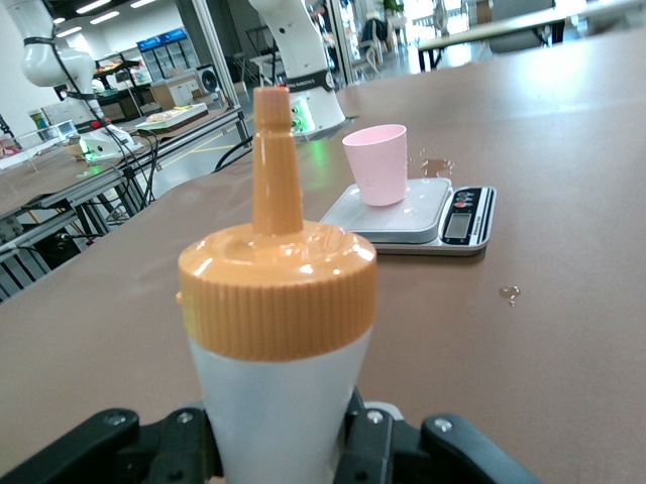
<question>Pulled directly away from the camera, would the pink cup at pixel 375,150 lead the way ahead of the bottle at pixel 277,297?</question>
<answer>yes</answer>
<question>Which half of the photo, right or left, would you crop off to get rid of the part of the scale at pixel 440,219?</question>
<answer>right</answer>
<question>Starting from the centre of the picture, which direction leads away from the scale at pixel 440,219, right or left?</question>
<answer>left</answer>
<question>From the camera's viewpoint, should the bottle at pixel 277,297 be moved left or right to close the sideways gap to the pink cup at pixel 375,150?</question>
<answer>right</answer>
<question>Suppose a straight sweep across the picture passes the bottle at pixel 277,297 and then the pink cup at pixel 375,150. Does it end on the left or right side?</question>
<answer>right</answer>
